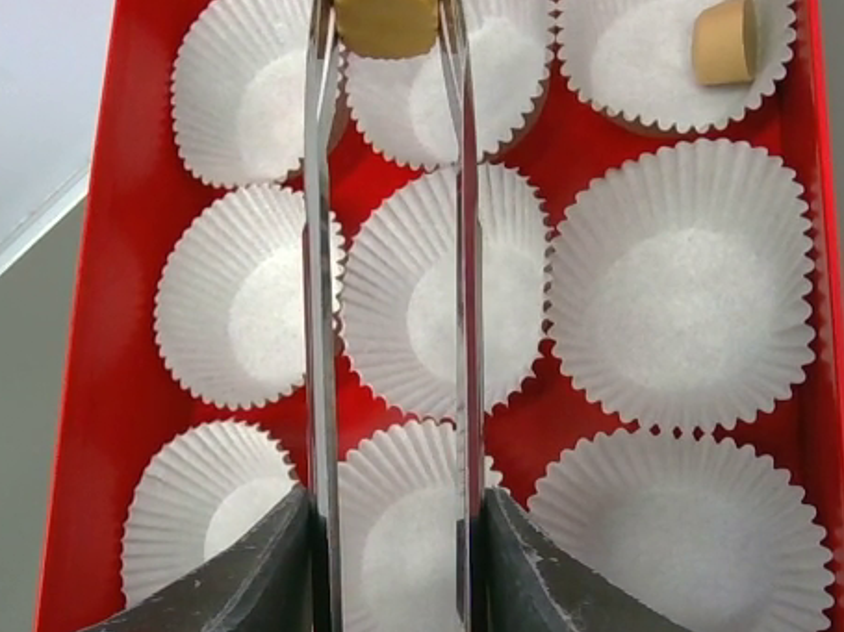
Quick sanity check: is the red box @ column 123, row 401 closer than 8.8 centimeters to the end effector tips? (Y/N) N
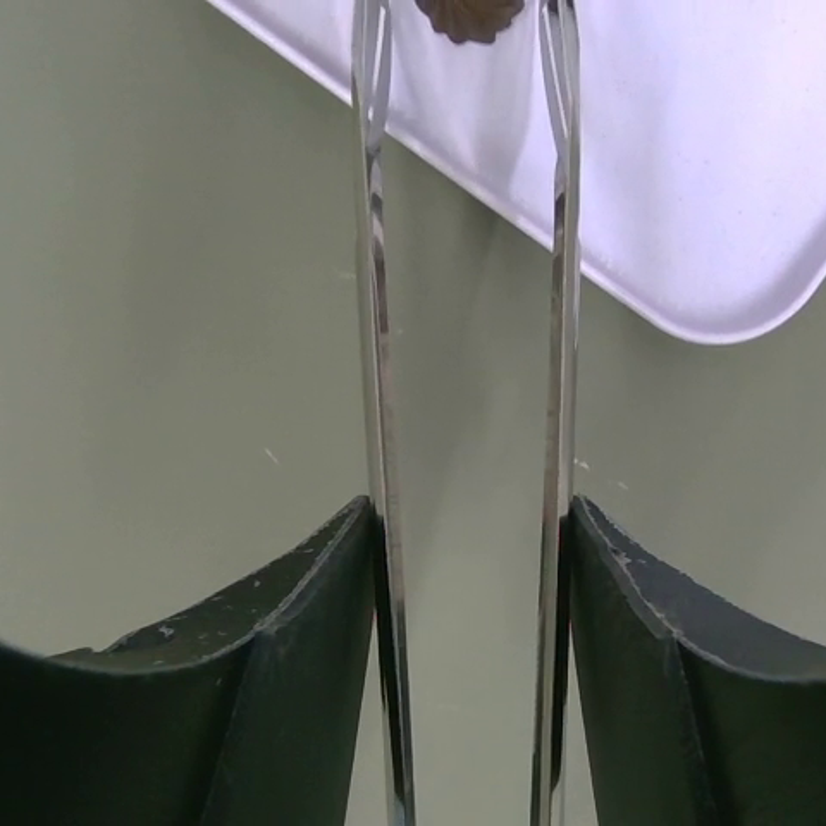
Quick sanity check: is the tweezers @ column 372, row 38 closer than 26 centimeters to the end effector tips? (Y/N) Y
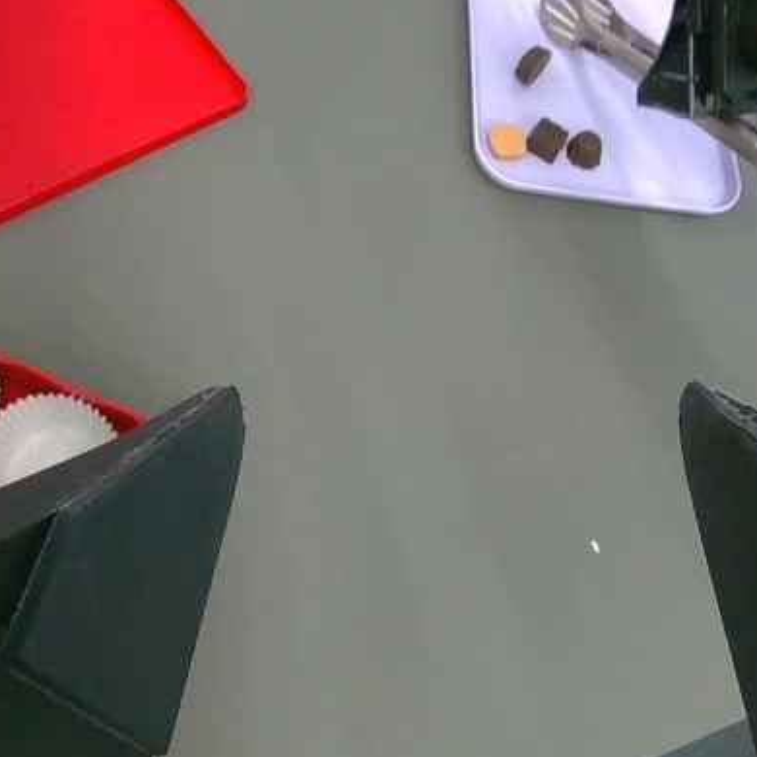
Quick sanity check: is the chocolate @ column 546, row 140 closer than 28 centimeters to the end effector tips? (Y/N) N
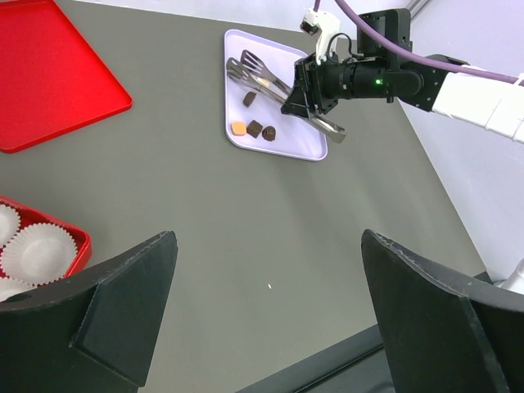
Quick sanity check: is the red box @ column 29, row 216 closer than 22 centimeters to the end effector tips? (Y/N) N
